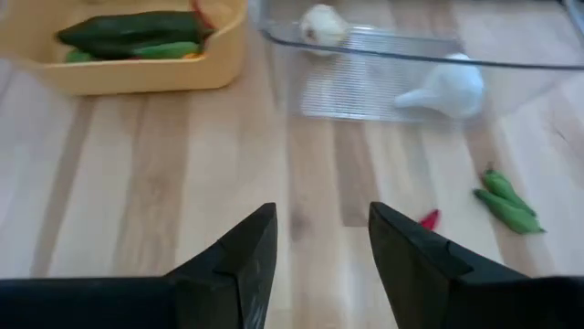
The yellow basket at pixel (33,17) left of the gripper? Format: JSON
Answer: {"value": true}
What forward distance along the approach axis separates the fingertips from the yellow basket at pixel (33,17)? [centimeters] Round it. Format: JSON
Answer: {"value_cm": 20}
